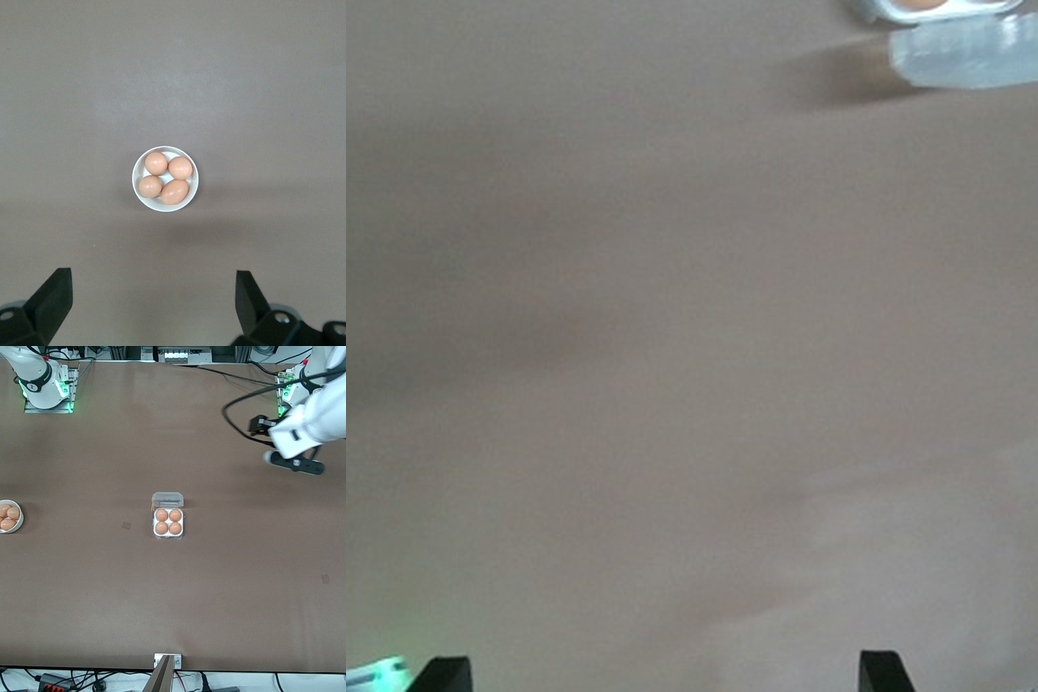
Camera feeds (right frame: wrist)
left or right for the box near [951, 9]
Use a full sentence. The lateral correction needed for the box near [951, 9] is to the right.
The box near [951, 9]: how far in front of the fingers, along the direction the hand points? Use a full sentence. Projected onto the approach axis, the distance from the fingertips to the box near [951, 9] comes to 12.0 in.
